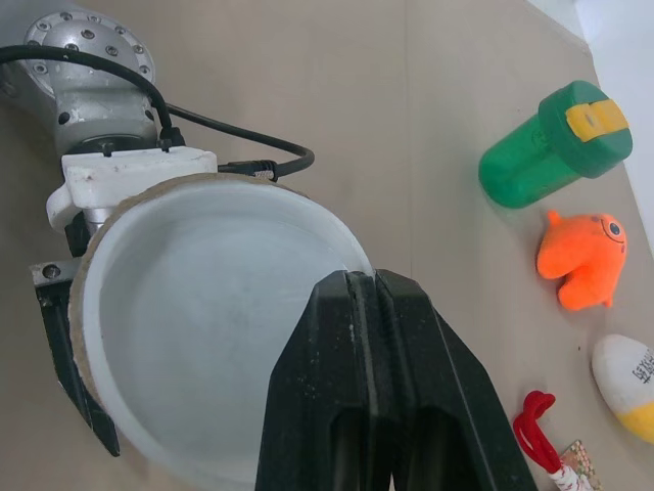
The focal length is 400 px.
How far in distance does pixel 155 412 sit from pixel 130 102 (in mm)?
167

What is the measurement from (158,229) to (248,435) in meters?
0.05

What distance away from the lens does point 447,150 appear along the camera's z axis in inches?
15.61

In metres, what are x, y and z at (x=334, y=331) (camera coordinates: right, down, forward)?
(0.001, 0.014, 0.066)

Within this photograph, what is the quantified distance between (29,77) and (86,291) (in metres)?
0.16

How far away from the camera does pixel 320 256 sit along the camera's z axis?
0.352ft

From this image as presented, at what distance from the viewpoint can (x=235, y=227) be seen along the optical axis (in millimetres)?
102

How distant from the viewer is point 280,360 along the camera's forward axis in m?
0.07

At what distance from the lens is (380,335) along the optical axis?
0.07m

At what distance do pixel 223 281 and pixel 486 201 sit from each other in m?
0.35

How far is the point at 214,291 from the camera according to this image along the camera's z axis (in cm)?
10.2

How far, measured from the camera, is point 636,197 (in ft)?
1.77

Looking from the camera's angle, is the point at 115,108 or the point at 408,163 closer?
the point at 115,108

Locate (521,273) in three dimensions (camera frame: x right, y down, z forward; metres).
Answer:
(0.180, 0.024, 0.380)

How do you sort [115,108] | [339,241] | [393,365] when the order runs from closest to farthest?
[393,365] < [339,241] < [115,108]

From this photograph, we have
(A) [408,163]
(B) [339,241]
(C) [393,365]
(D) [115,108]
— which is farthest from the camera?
(A) [408,163]

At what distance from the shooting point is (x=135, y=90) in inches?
7.89

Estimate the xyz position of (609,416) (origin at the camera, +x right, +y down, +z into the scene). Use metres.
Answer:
(0.252, 0.153, 0.362)

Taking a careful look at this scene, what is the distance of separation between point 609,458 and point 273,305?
0.38 m

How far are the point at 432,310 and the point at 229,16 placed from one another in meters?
0.34

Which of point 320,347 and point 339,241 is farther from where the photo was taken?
point 339,241

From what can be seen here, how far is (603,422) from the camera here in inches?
13.97

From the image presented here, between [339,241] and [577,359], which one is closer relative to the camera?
[339,241]
